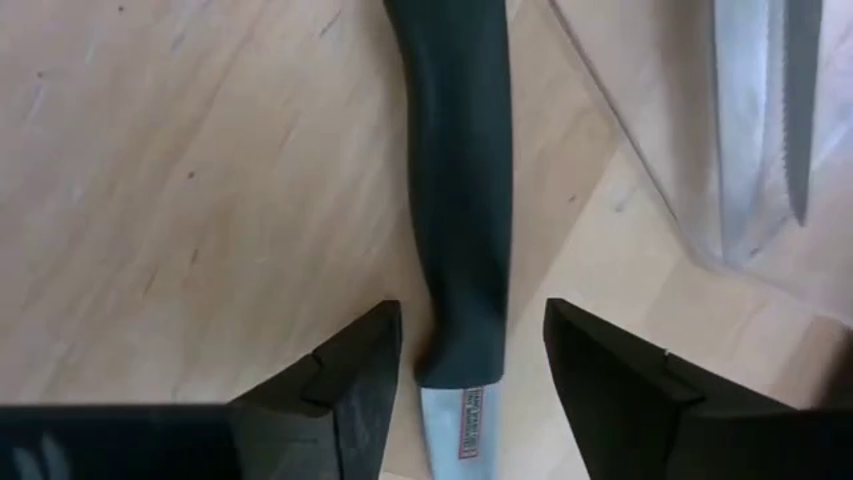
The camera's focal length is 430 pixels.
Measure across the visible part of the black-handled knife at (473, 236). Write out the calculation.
Actual size: about 2.5 cm
Opposite edges: (415, 241), (511, 233)
Size in pixels = sqrt((511 - 415)^2 + (241 - 233)^2) = 96 px
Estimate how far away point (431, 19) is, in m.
0.09
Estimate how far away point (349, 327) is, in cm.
8.7
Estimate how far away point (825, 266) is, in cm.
18.9
